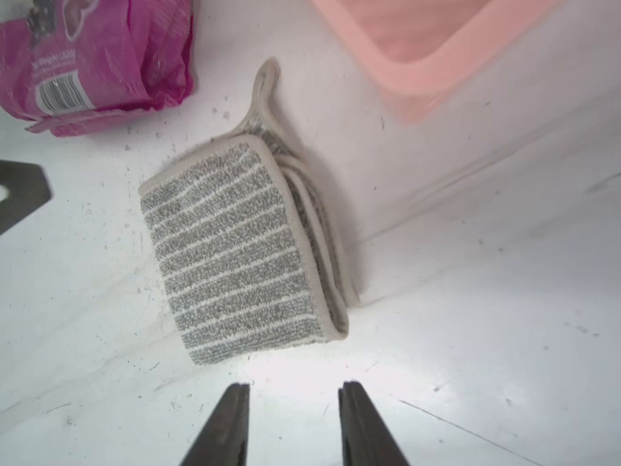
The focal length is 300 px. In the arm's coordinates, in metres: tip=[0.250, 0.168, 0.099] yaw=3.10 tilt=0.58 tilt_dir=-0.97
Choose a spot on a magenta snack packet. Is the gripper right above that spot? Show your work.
Magenta snack packet: pixel (100, 42)
Spot straight below the gripper: (352, 323)
Error right in the picture ≈ -0.134 m
Error up in the picture ≈ 0.148 m
Picture right, in the arm's axes = (cos(yaw), sin(yaw)) = (cos(3.10), sin(3.10)) = (-0.999, 0.042)
Picture up, in the arm's axes = (-sin(yaw), cos(yaw)) = (-0.042, -0.999)
Move = error right × picture right + error up × picture up = -0.134 × (-0.999, 0.042) + 0.148 × (-0.042, -0.999) = (0.128, -0.153) m
Target = tip + move = (0.250, 0.168) + (0.128, -0.153) = (0.378, 0.015) m
Distance to move = √(0.128² + (-0.153)²) = 0.199 m
Lined up (within 0.02 m)? 0.199 ≥ 0.02, so no
